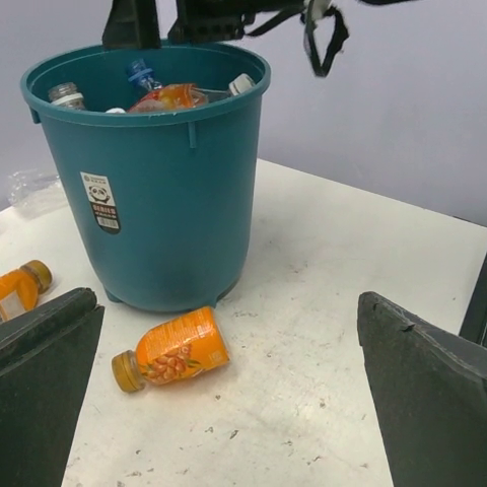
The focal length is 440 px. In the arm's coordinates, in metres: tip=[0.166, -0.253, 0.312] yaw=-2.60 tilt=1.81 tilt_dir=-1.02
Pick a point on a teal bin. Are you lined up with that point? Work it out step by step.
Teal bin: at (155, 167)
Spot straight below the gripper: below the image
Gap right in the image ≈ -0.072 m
Gap up in the image ≈ 0.242 m
Image right, in the arm's axes = (cos(yaw), sin(yaw)) = (cos(-2.60), sin(-2.60)) = (-0.857, -0.516)
Image up, in the arm's axes = (-sin(yaw), cos(yaw)) = (0.516, -0.857)
Move = gap right × image right + gap up × image up = -0.072 × (-0.857, -0.516) + 0.242 × (0.516, -0.857) = (0.187, -0.170) m
Target = tip + move = (0.166, -0.253) + (0.187, -0.170) = (0.353, -0.423) m
Length of the move = √(0.187² + (-0.170)²) = 0.253 m
Lined up (within 0.02 m)? 0.253 ≥ 0.02, so no
